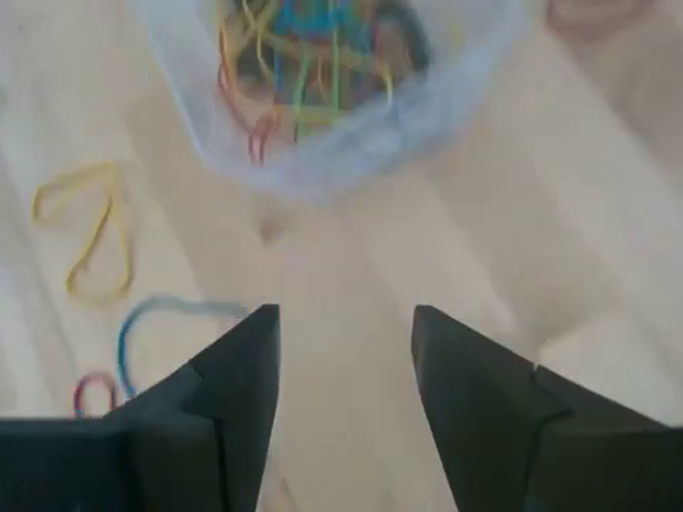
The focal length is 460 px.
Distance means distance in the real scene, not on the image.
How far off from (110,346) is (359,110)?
0.20 m

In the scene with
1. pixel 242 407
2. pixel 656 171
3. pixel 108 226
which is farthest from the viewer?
pixel 108 226

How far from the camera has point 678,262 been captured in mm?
220

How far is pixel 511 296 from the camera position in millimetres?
231

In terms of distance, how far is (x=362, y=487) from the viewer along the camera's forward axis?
229 millimetres

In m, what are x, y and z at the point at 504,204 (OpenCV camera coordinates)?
(0.082, -0.026, 0.239)

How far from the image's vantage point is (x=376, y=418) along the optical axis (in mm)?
233

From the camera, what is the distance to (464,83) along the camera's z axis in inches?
9.94

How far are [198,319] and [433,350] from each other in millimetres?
194

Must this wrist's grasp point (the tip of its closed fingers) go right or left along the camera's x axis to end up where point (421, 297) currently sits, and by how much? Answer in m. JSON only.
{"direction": "right", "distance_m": 0.038}

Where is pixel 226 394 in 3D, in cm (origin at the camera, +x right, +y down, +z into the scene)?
(-1.6, 1.9, 6.3)

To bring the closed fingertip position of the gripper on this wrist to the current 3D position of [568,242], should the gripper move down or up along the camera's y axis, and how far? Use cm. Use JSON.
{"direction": "up", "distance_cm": 2.5}

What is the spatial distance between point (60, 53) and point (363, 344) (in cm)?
29.2

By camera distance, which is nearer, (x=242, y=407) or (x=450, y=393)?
(x=242, y=407)

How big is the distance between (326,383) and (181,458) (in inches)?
8.03

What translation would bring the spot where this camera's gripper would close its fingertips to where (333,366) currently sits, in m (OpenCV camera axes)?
(-0.007, 0.039, 0.132)

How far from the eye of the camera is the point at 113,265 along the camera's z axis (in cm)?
27.6

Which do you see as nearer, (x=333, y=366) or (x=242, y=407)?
(x=242, y=407)

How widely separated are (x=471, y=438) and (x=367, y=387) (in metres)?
0.16

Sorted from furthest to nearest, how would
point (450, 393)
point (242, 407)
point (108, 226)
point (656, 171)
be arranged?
point (108, 226) → point (656, 171) → point (450, 393) → point (242, 407)

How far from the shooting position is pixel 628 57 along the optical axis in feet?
0.79

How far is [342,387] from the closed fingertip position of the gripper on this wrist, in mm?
138

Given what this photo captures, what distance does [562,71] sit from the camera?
0.801ft

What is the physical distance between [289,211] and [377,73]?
0.09m

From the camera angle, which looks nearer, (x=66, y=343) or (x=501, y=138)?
(x=501, y=138)

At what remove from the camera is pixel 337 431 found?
0.773 feet

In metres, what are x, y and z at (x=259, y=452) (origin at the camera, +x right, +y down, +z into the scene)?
(-0.015, 0.035, 0.080)
